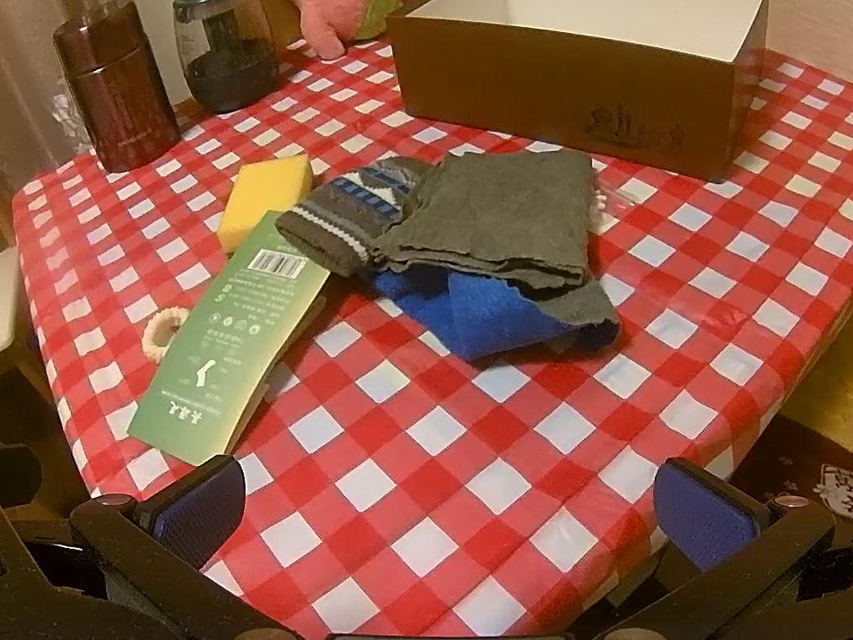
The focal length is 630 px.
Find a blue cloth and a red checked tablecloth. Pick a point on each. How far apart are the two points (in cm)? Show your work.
Blue cloth: pixel (484, 314), depth: about 38.0 cm
Red checked tablecloth: pixel (450, 470), depth: about 35.6 cm
Gap across the image: about 9.2 cm
Depth gap = 38.0 - 35.6 = 2.4 cm
Straight-line distance = sqrt(gap across the image^2 + depth gap^2) = sqrt(9.2^2 + 2.4^2) = 9.5 cm
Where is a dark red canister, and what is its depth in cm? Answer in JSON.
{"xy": [115, 94], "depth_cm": 61.8}
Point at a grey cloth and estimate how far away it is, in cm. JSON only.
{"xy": [493, 221], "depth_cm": 44.1}
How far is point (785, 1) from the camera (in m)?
0.618
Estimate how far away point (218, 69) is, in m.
0.699
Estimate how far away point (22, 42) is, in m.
1.196
